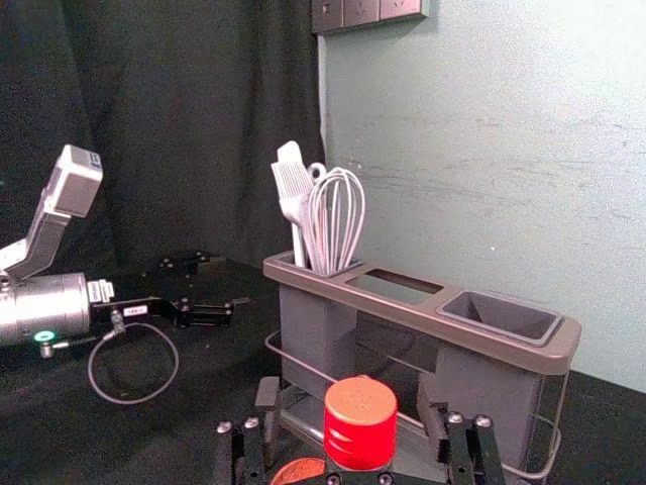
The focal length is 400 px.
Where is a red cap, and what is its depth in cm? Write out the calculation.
Pixel: (359, 403)
Endpoints: (325, 422), (396, 422)
Apparent span = 396 − 325 = 71 px
Physical span ≈ 2.7 cm
Distance = focal length × physical span ÷ apparent span = 400 × 2.7 ÷ 71 = 15.2 cm
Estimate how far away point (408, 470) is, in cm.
31.9
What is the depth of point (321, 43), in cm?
89.2
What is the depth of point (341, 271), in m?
0.315
